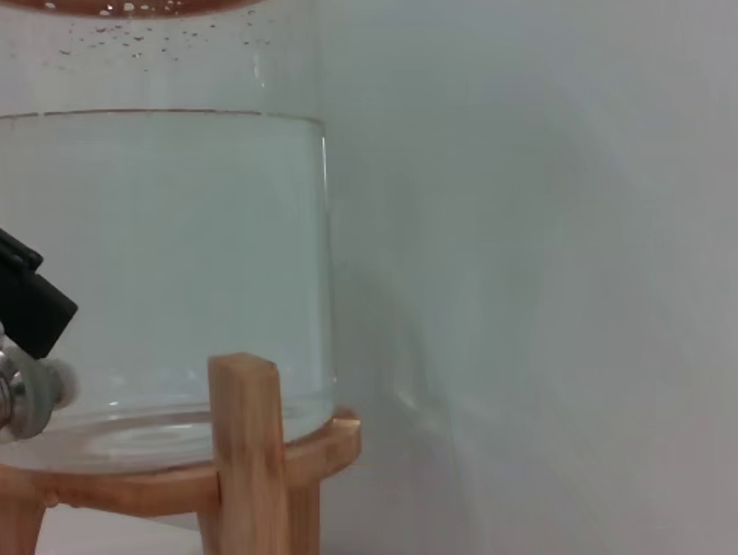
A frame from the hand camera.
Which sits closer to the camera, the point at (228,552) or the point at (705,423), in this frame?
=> the point at (228,552)
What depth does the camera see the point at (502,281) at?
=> 45.3 cm
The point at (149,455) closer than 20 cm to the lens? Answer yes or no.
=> no
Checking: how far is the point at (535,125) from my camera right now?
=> 43.2 cm
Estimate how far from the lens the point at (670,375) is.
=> 41.5 cm
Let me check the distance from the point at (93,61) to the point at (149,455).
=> 13.9 cm
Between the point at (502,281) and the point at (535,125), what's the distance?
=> 7.8 cm
